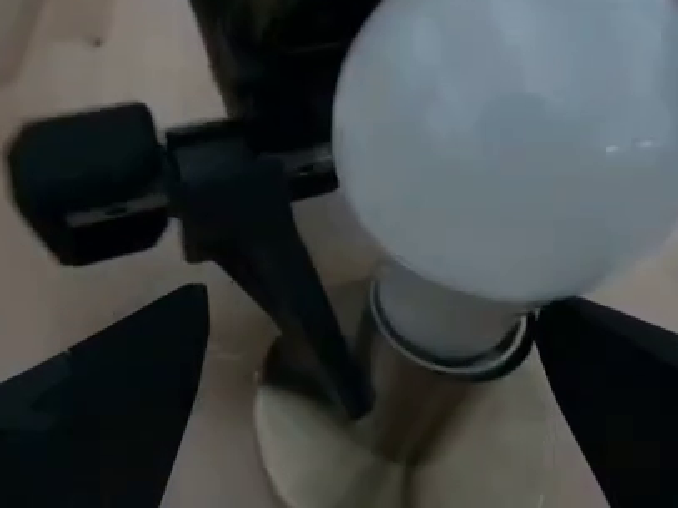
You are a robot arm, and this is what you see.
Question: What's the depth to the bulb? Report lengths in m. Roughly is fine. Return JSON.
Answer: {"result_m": 0.07}

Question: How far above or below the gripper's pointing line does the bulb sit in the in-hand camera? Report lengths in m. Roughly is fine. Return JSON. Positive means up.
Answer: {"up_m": 0.04}

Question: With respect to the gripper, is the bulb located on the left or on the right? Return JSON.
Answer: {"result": "right"}

